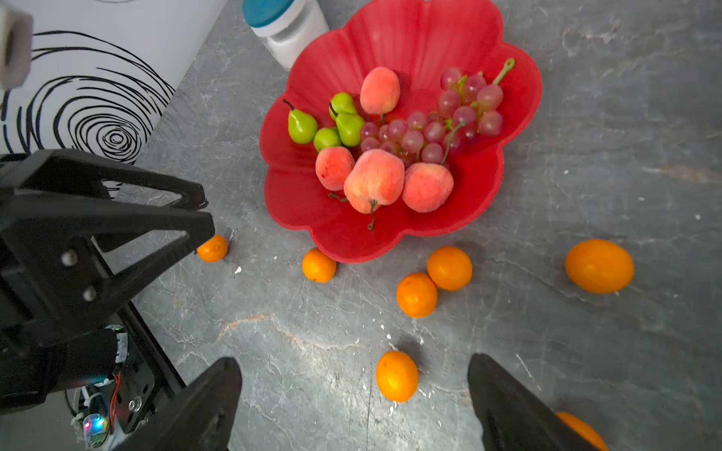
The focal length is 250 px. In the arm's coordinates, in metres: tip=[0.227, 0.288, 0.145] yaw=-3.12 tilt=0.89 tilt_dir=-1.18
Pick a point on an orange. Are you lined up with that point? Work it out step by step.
Orange: pixel (397, 376)
Going straight down, the gripper lands at: (415, 340)
Gap right in the image ≈ -0.009 m
Gap up in the image ≈ -0.021 m
Image right, in the arm's axes = (cos(yaw), sin(yaw)) = (cos(-3.12), sin(-3.12)) = (-1.000, -0.022)
Image up, in the arm's axes = (-sin(yaw), cos(yaw)) = (0.022, -1.000)
Move = gap right × image right + gap up × image up = -0.009 × (-1.000, -0.022) + (-0.021) × (0.022, -1.000) = (0.009, 0.021) m
Target = tip + move = (0.227, 0.288) + (0.009, 0.021) = (0.236, 0.309) m
Distance to move = √(0.009² + 0.021²) = 0.023 m
Lined up (within 0.02 m)? 0.023 ≥ 0.02, so no
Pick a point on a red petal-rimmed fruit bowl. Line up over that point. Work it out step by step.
Red petal-rimmed fruit bowl: pixel (410, 34)
Going straight down, the gripper lands at: (415, 340)
Gap right in the image ≈ 0.028 m
Gap up in the image ≈ 0.273 m
Image right, in the arm's axes = (cos(yaw), sin(yaw)) = (cos(-3.12), sin(-3.12)) = (-1.000, -0.022)
Image up, in the arm's axes = (-sin(yaw), cos(yaw)) = (0.022, -1.000)
Move = gap right × image right + gap up × image up = 0.028 × (-1.000, -0.022) + 0.273 × (0.022, -1.000) = (-0.022, -0.274) m
Target = tip + move = (0.227, 0.288) + (-0.022, -0.274) = (0.205, 0.014) m
Distance to move = √((-0.022)² + (-0.274)²) = 0.275 m
Lined up already (within 0.02 m)? 0.275 ≥ 0.02, so no
